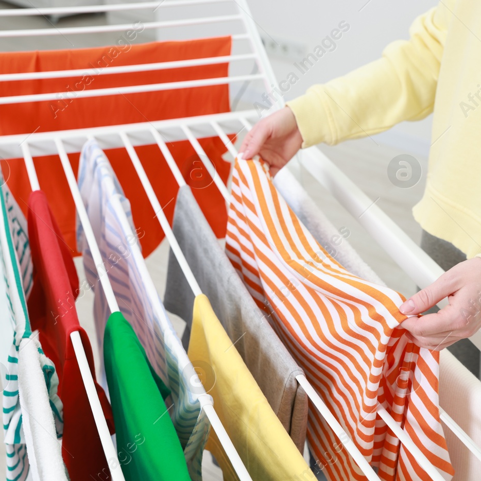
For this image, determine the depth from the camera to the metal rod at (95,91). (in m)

Approximately 1.54 metres

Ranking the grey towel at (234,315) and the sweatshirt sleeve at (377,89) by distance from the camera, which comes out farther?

The sweatshirt sleeve

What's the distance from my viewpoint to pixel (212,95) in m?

Approximately 1.69 metres

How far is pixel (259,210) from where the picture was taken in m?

Approximately 1.27 metres

